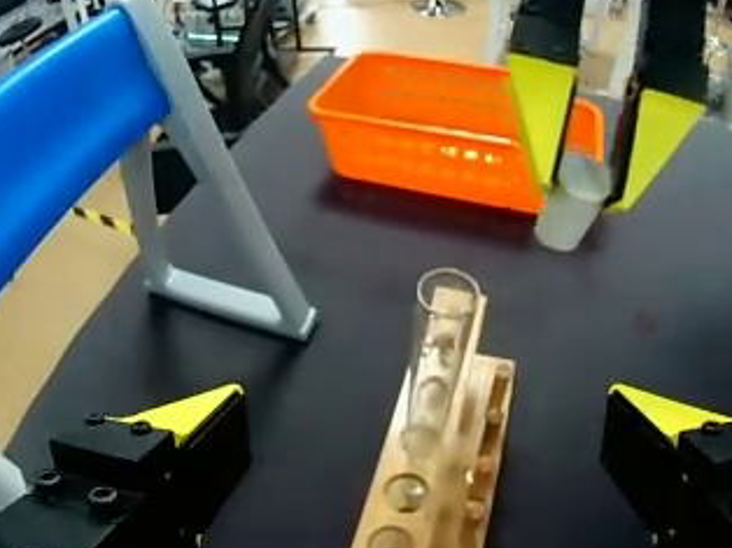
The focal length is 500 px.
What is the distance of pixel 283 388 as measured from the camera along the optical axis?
1.210 ft

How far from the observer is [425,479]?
0.23 meters

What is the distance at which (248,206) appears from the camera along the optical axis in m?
0.32

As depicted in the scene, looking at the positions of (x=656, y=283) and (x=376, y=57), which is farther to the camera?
(x=376, y=57)

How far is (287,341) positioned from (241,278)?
8.5 centimetres

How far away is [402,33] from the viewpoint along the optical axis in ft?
8.72

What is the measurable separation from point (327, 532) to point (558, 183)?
0.27 meters

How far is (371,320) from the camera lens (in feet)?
1.34

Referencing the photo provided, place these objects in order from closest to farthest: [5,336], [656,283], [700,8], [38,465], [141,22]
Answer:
1. [700,8]
2. [141,22]
3. [38,465]
4. [656,283]
5. [5,336]

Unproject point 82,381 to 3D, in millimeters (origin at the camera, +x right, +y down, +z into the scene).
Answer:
(-247, 99, 374)

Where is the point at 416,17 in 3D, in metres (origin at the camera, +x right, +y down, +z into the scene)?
(0.294, -1.628, 2.842)

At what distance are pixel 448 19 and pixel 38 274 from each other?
2691mm

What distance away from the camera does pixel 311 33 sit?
8.999ft

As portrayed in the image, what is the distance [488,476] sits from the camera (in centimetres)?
30.0

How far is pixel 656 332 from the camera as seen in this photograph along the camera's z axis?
0.37 m

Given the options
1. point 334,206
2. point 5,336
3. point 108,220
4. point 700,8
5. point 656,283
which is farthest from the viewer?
point 108,220

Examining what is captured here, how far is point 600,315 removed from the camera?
1.278 ft

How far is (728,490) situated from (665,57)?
0.392 feet

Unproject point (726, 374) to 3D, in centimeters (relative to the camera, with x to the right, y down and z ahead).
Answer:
(29.8, 9.6, 33.2)

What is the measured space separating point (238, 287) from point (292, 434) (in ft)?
0.49

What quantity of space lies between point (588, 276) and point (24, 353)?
161.7 centimetres

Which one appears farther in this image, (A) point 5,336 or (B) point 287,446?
(A) point 5,336
